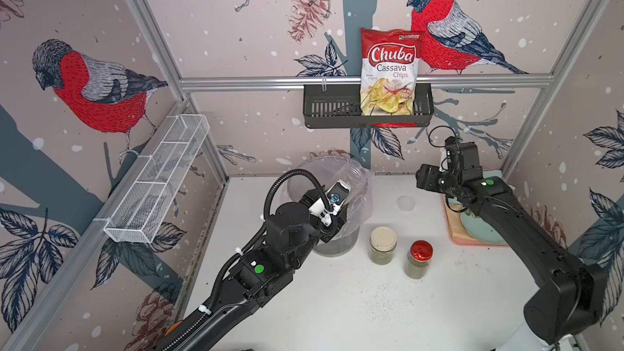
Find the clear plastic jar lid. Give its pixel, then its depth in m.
(405, 203), 1.154 m
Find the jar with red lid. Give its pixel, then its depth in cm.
(420, 250), 86.3 cm
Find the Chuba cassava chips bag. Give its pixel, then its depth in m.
(390, 57), 0.858 m
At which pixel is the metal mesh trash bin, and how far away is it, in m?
(345, 245), 0.966 m
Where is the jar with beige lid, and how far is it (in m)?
(382, 238), 0.910 m
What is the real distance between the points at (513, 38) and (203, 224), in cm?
124.4
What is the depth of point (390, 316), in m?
0.866
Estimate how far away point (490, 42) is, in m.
0.900
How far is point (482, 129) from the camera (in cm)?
113.2
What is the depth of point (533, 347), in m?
0.539
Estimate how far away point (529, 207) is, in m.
1.119
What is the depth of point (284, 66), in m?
0.944
